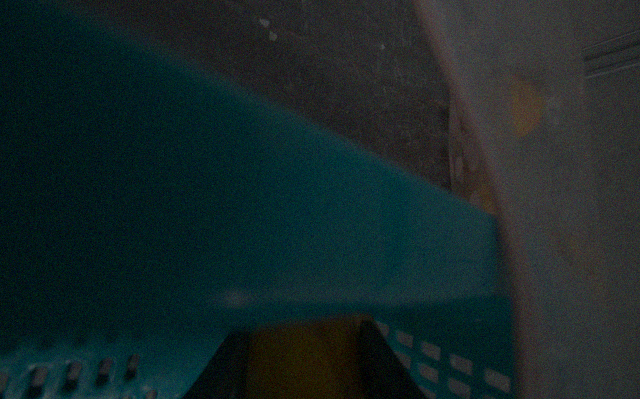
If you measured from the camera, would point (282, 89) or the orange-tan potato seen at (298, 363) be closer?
The orange-tan potato seen at (298, 363)
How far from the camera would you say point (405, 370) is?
Approx. 68mm
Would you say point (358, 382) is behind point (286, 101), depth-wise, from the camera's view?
Nope
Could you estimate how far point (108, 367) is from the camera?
Approx. 85mm
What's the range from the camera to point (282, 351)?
Approx. 78mm
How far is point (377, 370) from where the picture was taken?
Approx. 71mm
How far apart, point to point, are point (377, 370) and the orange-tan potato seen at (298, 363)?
Approx. 25mm
